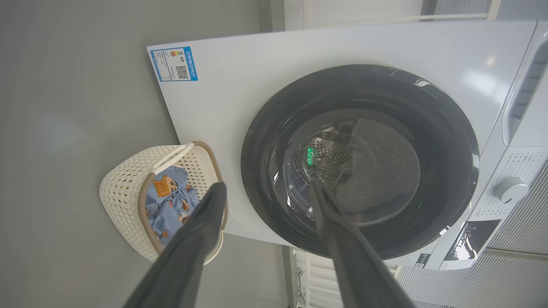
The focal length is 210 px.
Does the width of the small blue label at [174, 61] exceed 3 cm? True or false? Answer: true
Camera distance of the basket at [126, 182]? Answer: around 36.0 cm
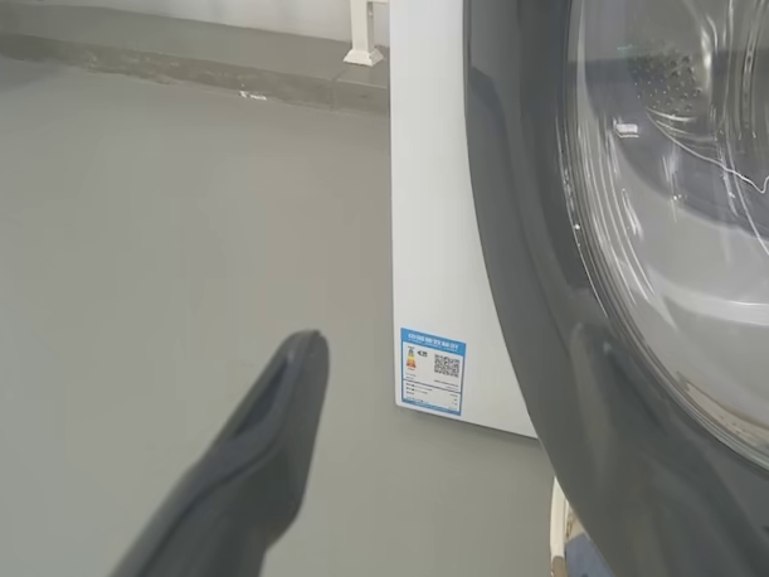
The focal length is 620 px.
Camera distance of the small blue label at [432, 353]? Answer: around 58.3 cm
